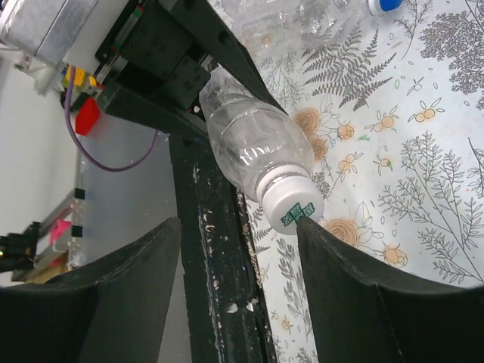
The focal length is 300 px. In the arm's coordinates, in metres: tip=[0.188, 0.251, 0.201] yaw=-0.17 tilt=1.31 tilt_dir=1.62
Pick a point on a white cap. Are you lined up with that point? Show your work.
White cap: at (291, 198)
Spot straight below the gripper: (365, 258)
Error right in the picture ≈ 0.027 m, ignoring height (the point only appears left of the landing spot because of the viewpoint)
Error up in the picture ≈ 0.010 m
Picture right, in the arm's axes = (cos(yaw), sin(yaw)) = (cos(-0.17), sin(-0.17)) = (0.986, -0.169)
Picture up, in the arm's axes = (-sin(yaw), cos(yaw)) = (0.169, 0.986)
Move = error right · picture right + error up · picture up = 0.027 · (0.986, -0.169) + 0.010 · (0.169, 0.986) = (0.028, 0.005) m
Target = tip + move = (0.188, 0.251) + (0.028, 0.005) = (0.216, 0.256) m
Length of the move = √(0.028² + 0.005²) = 0.028 m
Lined up (within 0.02 m)? 0.028 ≥ 0.02, so no
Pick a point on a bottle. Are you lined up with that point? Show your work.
Bottle: at (262, 153)
Spot straight below the gripper: (365, 258)
Error right in the picture ≈ 0.006 m, ignoring height (the point only appears left of the landing spot because of the viewpoint)
Error up in the picture ≈ 0.043 m
Picture right, in the arm's axes = (cos(yaw), sin(yaw)) = (cos(-0.17), sin(-0.17)) = (0.986, -0.169)
Picture up, in the arm's axes = (-sin(yaw), cos(yaw)) = (0.169, 0.986)
Move = error right · picture right + error up · picture up = 0.006 · (0.986, -0.169) + 0.043 · (0.169, 0.986) = (0.013, 0.041) m
Target = tip + move = (0.188, 0.251) + (0.013, 0.041) = (0.201, 0.292) m
Length of the move = √(0.013² + 0.041²) = 0.043 m
Lined up (within 0.02 m)? 0.043 ≥ 0.02, so no
